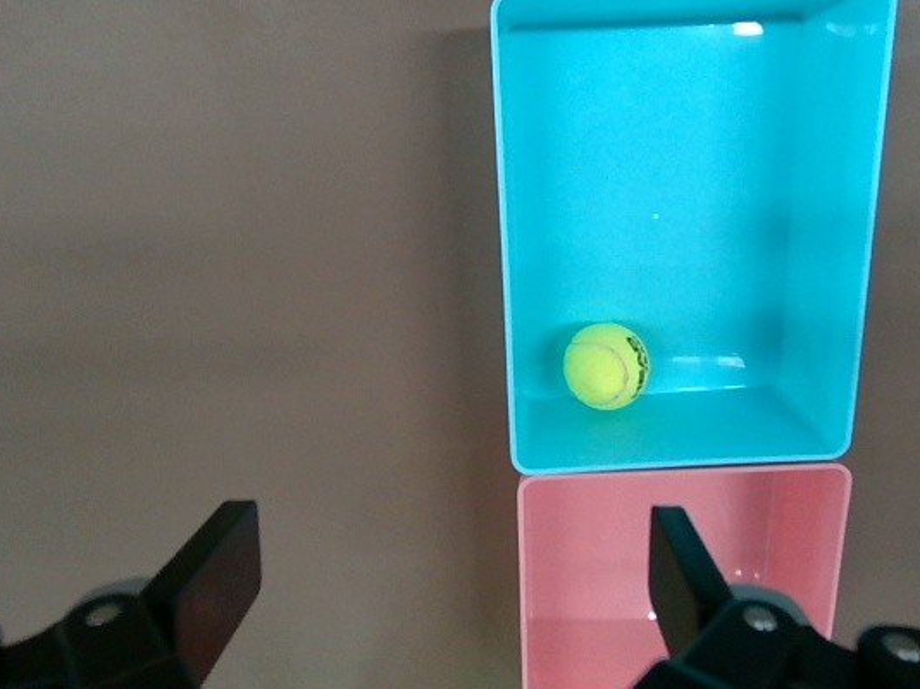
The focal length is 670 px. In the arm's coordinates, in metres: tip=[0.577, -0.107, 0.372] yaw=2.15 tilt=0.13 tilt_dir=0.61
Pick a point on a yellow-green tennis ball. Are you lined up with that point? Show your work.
Yellow-green tennis ball: at (605, 357)
Going straight down, the gripper lands at: (483, 240)
Gap right in the image ~ 0.091 m
Gap up in the image ~ -0.081 m
Image right, in the arm's axes = (cos(yaw), sin(yaw)) = (cos(2.15), sin(2.15)) = (-0.547, 0.837)
Image up, in the arm's axes = (-sin(yaw), cos(yaw)) = (-0.837, -0.547)
Move = gap right * image right + gap up * image up = 0.091 * (-0.547, 0.837) + (-0.081) * (-0.837, -0.547) = (0.018, 0.120) m
Target = tip + move = (0.577, -0.107) + (0.018, 0.120) = (0.595, 0.013) m
Length of the move = sqrt(0.018**2 + 0.120**2) = 0.121 m
Lined up (within 0.02 m)? 0.121 >= 0.02, so no
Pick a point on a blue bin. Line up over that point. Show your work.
Blue bin: at (690, 124)
Going straight down, the gripper lands at: (483, 240)
Gap right in the image ~ 0.160 m
Gap up in the image ~ 0.088 m
Image right, in the arm's axes = (cos(yaw), sin(yaw)) = (cos(2.15), sin(2.15)) = (-0.547, 0.837)
Image up, in the arm's axes = (-sin(yaw), cos(yaw)) = (-0.837, -0.547)
Move = gap right * image right + gap up * image up = 0.160 * (-0.547, 0.837) + 0.088 * (-0.837, -0.547) = (-0.161, 0.086) m
Target = tip + move = (0.577, -0.107) + (-0.161, 0.086) = (0.416, -0.021) m
Length of the move = sqrt((-0.161)**2 + 0.086**2) = 0.183 m
Lined up before the move (within 0.02 m)? 0.183 >= 0.02, so no
